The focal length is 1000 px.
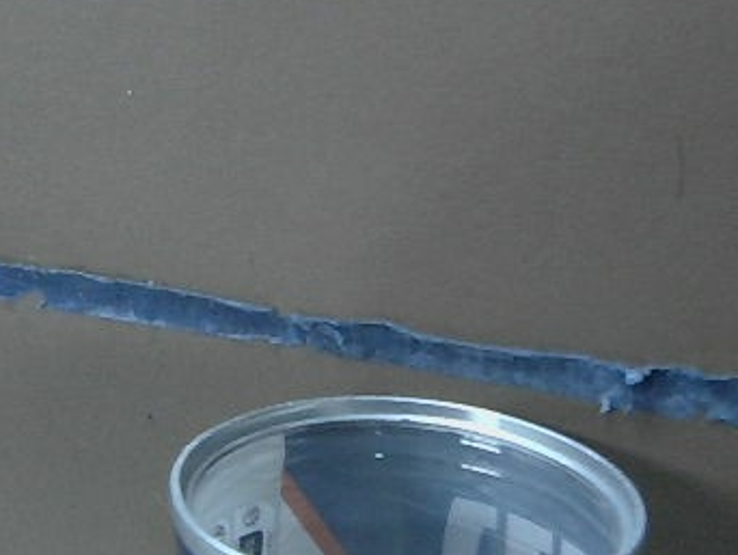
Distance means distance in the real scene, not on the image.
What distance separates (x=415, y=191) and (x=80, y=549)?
114 mm

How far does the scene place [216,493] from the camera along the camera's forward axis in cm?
18.5

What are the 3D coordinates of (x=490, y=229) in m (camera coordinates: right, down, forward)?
(0.024, -0.009, 0.194)

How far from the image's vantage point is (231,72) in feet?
0.657

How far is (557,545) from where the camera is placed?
188 mm

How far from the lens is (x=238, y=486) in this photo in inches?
7.46

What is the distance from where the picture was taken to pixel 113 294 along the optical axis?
0.710 ft

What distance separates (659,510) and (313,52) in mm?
111

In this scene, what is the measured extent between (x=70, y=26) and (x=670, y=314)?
0.134 metres

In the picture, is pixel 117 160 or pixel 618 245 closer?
pixel 618 245

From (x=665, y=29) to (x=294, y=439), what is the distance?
10.3cm

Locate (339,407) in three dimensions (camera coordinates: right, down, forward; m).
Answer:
(-0.006, 0.026, 0.202)

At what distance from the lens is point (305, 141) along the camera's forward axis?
19.9cm

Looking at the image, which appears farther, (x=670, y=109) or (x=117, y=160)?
(x=117, y=160)

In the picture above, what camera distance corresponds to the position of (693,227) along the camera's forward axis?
185 millimetres

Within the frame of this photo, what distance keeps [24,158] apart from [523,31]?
109 millimetres

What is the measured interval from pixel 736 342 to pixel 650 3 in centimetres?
6.4

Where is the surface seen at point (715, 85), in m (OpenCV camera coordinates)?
(0.062, -0.035, 0.180)

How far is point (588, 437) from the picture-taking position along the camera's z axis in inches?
7.77

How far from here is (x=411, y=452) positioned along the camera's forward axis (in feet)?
0.649
